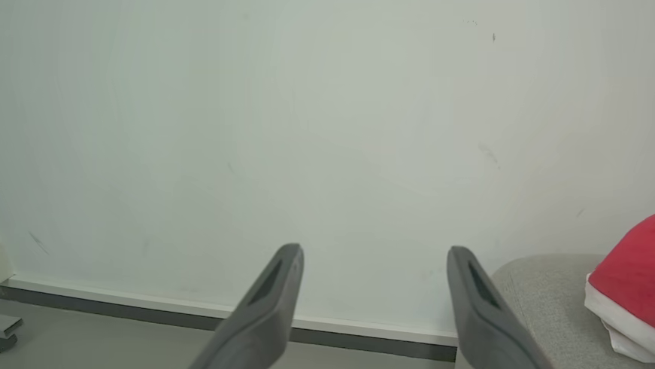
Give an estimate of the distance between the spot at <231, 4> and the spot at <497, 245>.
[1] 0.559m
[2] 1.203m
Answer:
1
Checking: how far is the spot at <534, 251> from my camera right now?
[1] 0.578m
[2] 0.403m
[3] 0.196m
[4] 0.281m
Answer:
1
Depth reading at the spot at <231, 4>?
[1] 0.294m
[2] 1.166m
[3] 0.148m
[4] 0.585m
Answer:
4
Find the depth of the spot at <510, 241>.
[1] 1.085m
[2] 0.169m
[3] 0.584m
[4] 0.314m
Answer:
3
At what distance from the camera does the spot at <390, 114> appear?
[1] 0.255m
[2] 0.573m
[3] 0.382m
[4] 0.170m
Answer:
2
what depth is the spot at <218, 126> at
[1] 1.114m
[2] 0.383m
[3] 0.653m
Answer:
3
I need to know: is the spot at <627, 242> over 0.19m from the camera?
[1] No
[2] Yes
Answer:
2
